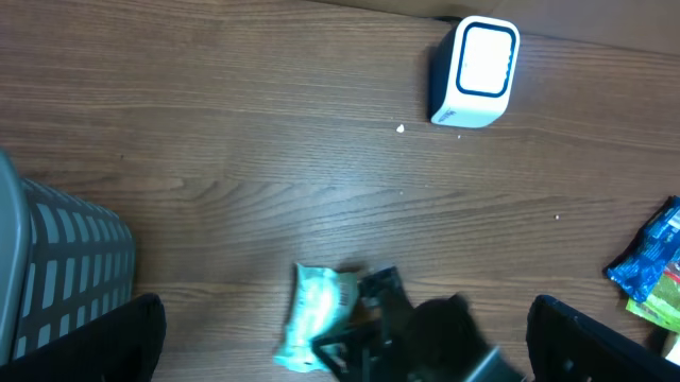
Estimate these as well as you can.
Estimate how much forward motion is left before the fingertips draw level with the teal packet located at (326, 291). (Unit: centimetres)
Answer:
Something like 24.4cm.
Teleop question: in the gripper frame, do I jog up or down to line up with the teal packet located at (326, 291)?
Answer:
Shift down.
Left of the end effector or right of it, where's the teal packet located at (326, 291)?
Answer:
The answer is left.
